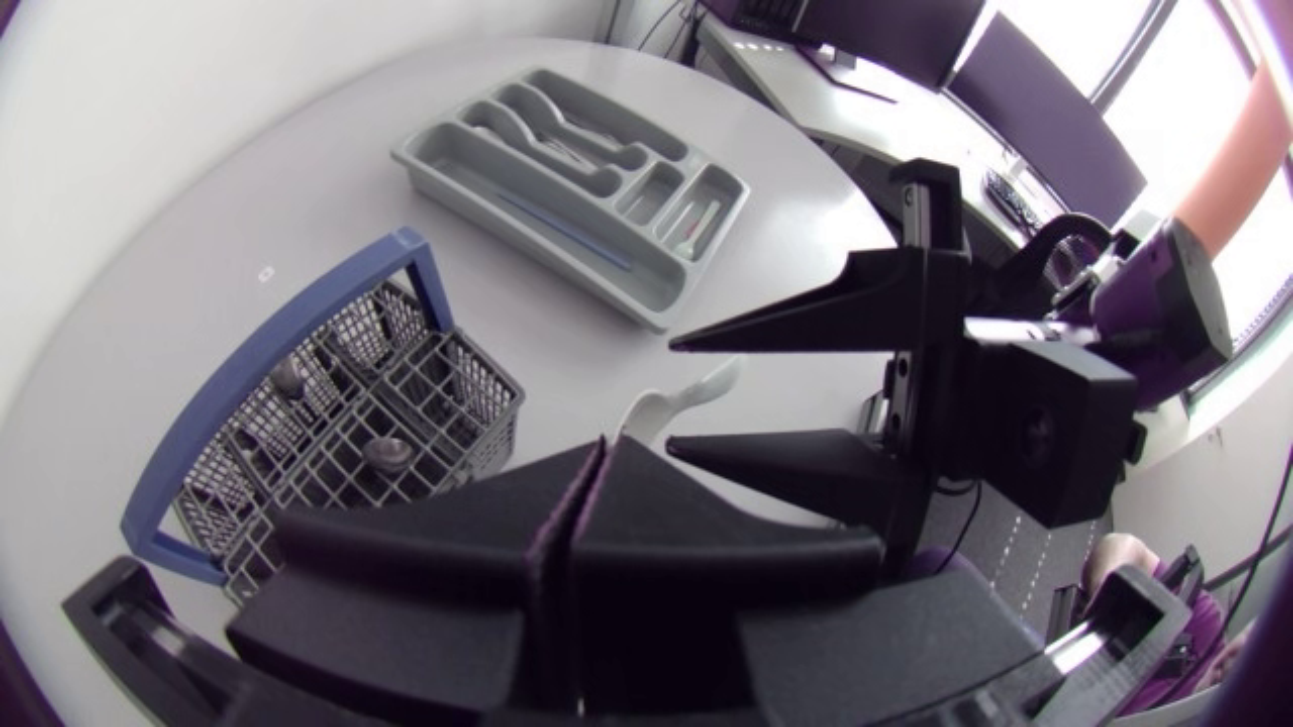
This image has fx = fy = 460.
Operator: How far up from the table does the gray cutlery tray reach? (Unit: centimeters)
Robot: It's 5.8 cm tall.
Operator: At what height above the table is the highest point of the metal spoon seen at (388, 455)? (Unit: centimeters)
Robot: Its top is 13.9 cm up.
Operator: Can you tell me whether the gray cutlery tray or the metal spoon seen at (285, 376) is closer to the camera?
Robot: The metal spoon sits closer.
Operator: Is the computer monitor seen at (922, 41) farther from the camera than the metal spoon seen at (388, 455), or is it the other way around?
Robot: That's the computer monitor.
